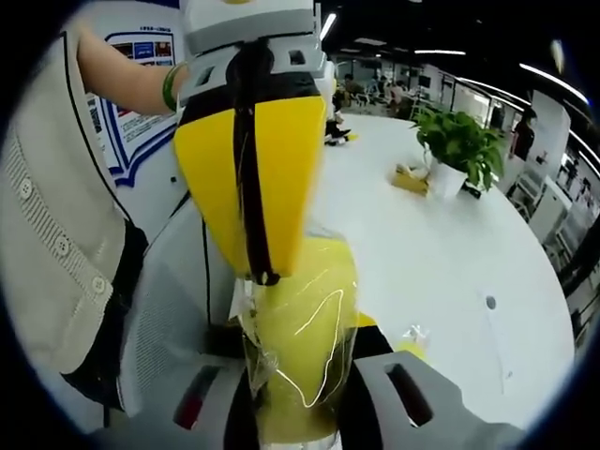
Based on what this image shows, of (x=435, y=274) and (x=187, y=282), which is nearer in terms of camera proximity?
(x=187, y=282)

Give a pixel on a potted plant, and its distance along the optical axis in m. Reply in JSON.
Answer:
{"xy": [461, 142], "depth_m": 0.419}

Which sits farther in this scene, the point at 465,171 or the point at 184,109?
the point at 465,171

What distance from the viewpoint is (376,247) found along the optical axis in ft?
1.45

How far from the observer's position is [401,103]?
424.1 centimetres

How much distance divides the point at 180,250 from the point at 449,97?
6.31 m

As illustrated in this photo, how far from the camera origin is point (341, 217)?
20.56 inches

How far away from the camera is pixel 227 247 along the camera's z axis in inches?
1.82

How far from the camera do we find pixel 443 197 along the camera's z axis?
0.58 m

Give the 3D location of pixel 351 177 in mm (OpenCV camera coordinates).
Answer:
(176, -155, 675)

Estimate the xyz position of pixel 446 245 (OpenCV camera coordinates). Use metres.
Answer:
(0.392, 0.064, 0.427)

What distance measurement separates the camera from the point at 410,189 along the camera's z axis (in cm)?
60.7

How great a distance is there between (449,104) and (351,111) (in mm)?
2939

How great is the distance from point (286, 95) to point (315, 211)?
49.4 centimetres

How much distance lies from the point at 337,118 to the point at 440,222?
957 mm

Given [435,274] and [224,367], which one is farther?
[435,274]

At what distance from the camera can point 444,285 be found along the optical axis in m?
0.34

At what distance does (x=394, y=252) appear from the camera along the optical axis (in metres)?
0.43
